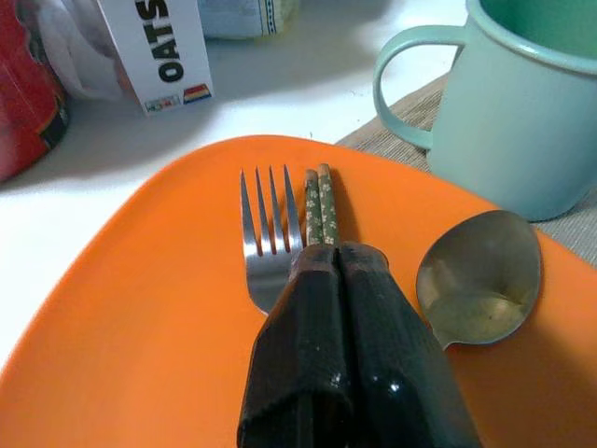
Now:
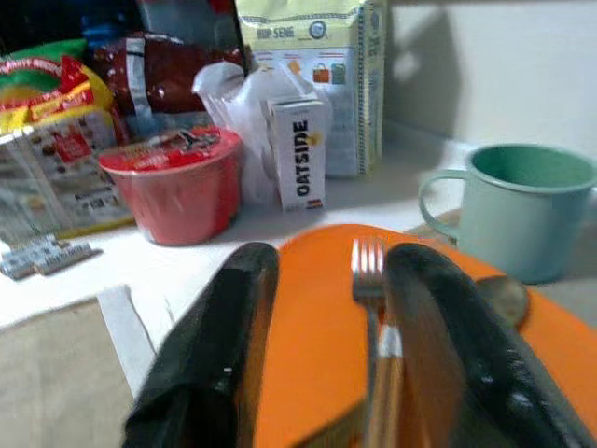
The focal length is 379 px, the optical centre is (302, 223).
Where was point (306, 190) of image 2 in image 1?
[176, 72]
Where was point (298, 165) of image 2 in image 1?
[149, 24]
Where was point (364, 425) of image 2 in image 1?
out of view
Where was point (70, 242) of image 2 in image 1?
out of view
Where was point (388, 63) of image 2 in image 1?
out of view
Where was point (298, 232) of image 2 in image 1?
[173, 150]
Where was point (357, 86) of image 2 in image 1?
out of view
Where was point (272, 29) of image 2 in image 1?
out of view
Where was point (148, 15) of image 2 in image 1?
out of view
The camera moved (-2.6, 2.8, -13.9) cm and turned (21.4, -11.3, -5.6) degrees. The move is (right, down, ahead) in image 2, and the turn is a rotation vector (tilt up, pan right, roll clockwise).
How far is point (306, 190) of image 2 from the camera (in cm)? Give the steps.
Match in image 1: (176, 72)
Lens distortion: small
Corrected for the turn = (176, 72) rotated by (-21.4, 11.3, 5.6) degrees = (268, 217)
Disparity in x = 268 - 306 = -38 px
Pixels from centre = 268 - 302 = -34 px
Depth = (focal length * move right - pixels from centre * move ahead) / disparity = (379 * (-2.6) - (-34) * (-13.9)) / (-38) = (-985.4 - 472.6) / (-38) = -1458 / (-38) = 38.4 cm
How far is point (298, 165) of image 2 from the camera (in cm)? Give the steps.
Match in image 1: (149, 24)
Lens distortion: small
Corrected for the turn = (149, 24) rotated by (-21.4, 11.3, 5.6) degrees = (253, 179)
Disparity in x = 253 - 298 = -45 px
Pixels from centre = 253 - 302 = -49 px
Depth = (focal length * move right - pixels from centre * move ahead) / disparity = (379 * (-2.6) - (-49) * (-13.9)) / (-45) = (-985.4 - 681.1) / (-45) = -1666.5 / (-45) = 37.0 cm
